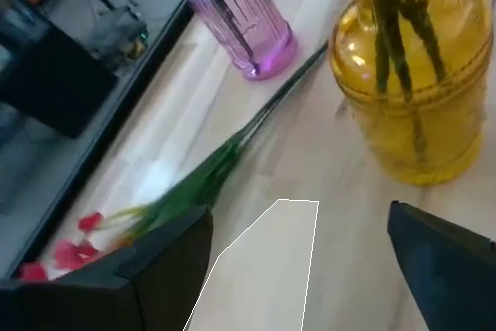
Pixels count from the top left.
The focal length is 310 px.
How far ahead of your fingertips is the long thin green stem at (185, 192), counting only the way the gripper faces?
About 129 millimeters

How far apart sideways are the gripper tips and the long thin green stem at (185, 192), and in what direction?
82 millimeters left

